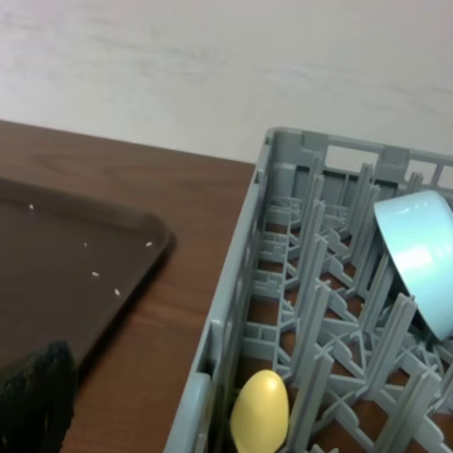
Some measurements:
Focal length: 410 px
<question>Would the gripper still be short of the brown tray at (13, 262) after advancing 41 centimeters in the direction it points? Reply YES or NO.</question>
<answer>NO</answer>
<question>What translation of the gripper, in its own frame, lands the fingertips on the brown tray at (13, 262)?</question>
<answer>Move 22.3 centimeters to the left, 10.5 centimeters down and 23.3 centimeters forward.</answer>
